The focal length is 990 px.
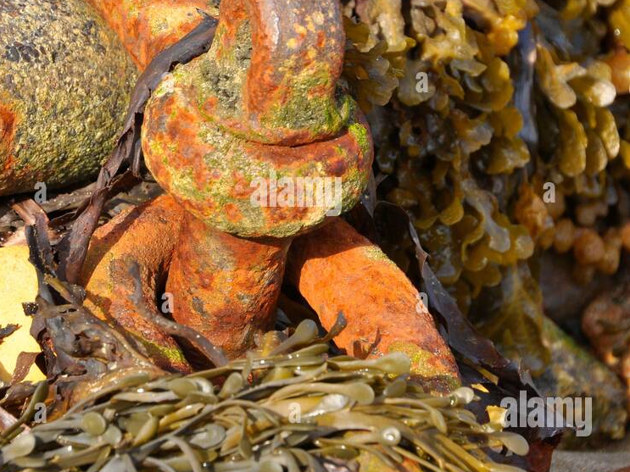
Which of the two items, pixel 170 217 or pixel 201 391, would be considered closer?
pixel 201 391

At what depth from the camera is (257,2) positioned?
67.8 inches

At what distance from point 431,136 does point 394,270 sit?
1.20 metres

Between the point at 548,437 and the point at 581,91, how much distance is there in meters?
1.87

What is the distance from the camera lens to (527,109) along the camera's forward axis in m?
3.67

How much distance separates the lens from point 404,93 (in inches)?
127

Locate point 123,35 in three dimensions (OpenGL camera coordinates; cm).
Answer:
(-47, 49, -242)

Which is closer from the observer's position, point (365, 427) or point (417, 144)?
point (365, 427)

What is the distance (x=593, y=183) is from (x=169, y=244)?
2.20m

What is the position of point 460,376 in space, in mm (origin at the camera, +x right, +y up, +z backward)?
(347, -336, -2364)

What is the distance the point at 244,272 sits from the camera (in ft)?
7.09

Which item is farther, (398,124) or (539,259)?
(539,259)

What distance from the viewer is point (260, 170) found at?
1.89 meters

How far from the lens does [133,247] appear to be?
226cm

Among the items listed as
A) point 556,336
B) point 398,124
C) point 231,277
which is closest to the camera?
point 231,277

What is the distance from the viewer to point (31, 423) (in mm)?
2056

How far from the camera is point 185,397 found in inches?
71.2

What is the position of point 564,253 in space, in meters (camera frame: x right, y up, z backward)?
(1.06, -0.08, -4.22)

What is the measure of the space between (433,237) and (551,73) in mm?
805

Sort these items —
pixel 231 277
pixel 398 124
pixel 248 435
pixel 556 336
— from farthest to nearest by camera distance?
pixel 556 336 > pixel 398 124 > pixel 231 277 > pixel 248 435

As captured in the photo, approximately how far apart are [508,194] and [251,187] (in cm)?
202

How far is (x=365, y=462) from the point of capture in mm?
1736

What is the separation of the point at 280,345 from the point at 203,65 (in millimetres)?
581
